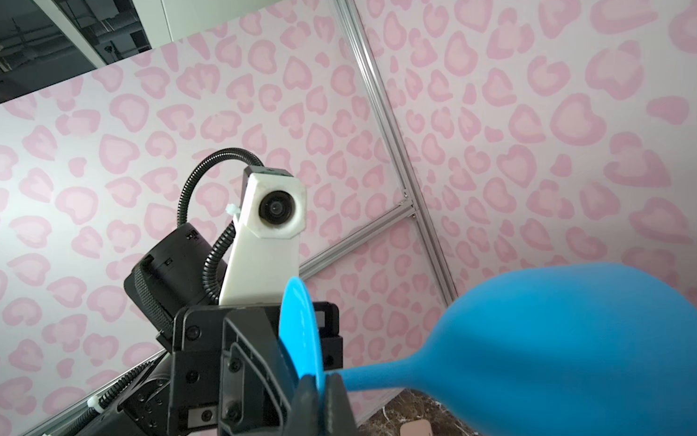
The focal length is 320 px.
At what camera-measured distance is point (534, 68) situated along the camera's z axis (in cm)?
50.6

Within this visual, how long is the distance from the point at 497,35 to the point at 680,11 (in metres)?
0.210

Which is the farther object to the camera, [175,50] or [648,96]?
[175,50]

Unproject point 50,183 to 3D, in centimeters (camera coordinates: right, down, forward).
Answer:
(-58.0, -6.3, 55.4)

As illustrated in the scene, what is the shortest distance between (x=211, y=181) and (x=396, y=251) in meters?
0.513

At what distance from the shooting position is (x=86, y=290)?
23.30 inches

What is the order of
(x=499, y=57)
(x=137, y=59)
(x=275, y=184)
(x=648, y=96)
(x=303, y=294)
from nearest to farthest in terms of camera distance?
(x=303, y=294) → (x=275, y=184) → (x=648, y=96) → (x=499, y=57) → (x=137, y=59)

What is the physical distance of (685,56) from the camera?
37.7 centimetres

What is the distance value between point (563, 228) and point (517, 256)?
0.419 feet

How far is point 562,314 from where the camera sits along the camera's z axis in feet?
0.442

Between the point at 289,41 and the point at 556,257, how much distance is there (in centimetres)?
69.9

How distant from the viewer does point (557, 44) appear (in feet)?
1.539

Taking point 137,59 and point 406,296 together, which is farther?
point 406,296

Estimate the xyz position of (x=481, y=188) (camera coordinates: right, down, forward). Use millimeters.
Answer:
(275, -57, 692)

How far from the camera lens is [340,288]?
2.722 ft

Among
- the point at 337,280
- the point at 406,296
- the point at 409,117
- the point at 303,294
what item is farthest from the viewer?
the point at 406,296

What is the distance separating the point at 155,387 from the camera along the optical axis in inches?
9.85

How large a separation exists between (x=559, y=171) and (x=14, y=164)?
3.164 feet

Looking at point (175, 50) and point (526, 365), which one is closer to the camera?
point (526, 365)

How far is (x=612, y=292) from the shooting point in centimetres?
14.6

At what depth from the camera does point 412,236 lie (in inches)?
35.67

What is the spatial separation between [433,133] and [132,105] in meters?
0.648

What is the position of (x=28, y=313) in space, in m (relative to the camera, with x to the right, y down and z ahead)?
(-0.622, 0.174, 0.553)
